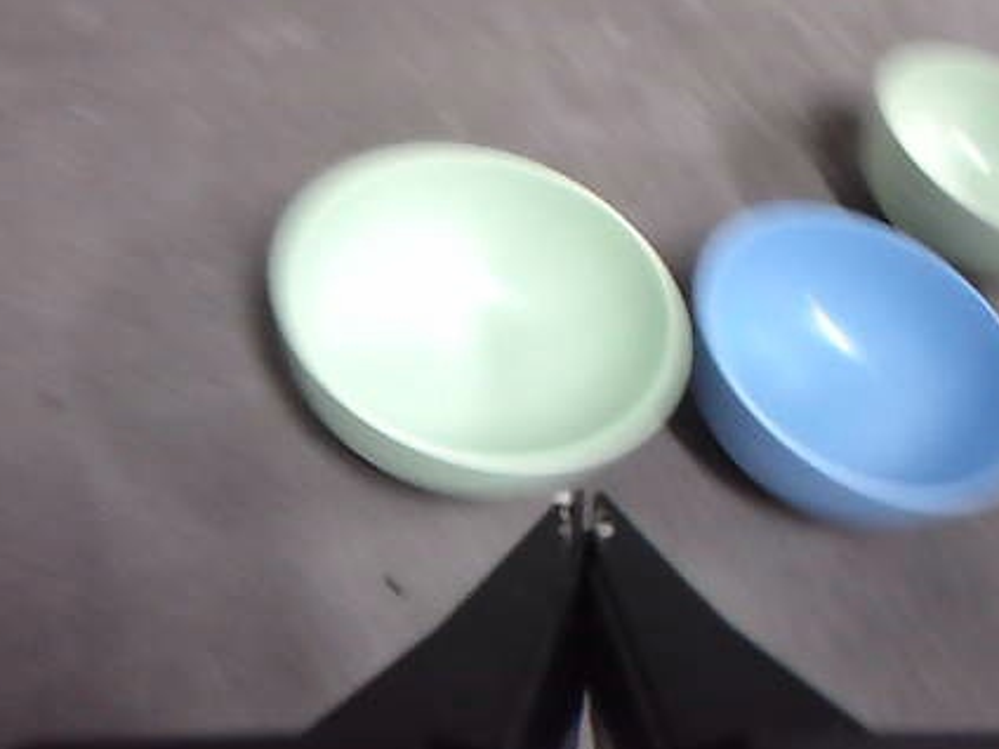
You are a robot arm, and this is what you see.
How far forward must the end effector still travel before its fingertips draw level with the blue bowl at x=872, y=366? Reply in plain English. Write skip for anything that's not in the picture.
29.9 centimeters or so.
